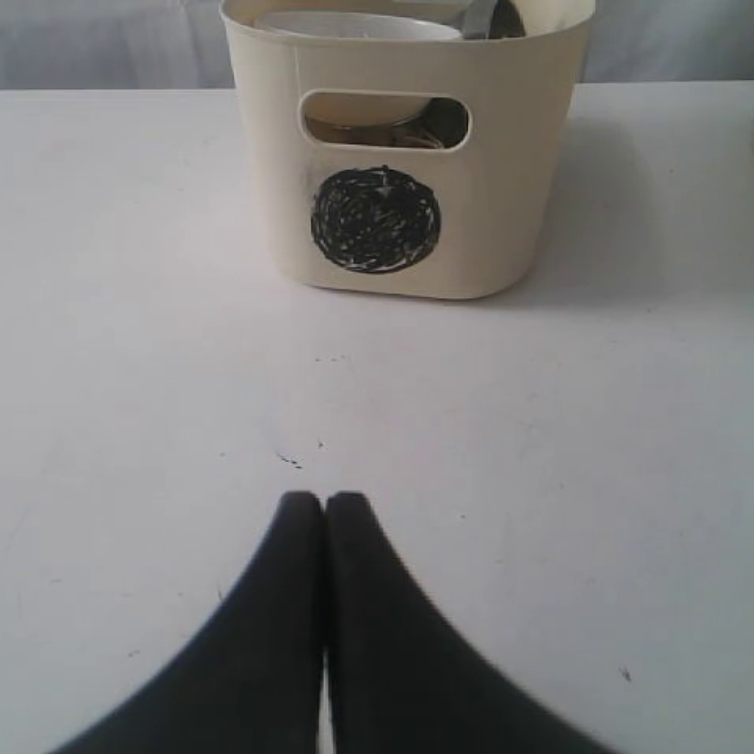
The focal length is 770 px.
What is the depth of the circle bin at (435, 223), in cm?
37.5
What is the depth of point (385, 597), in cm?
8.5
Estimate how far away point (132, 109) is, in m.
0.664
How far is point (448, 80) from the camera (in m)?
0.333
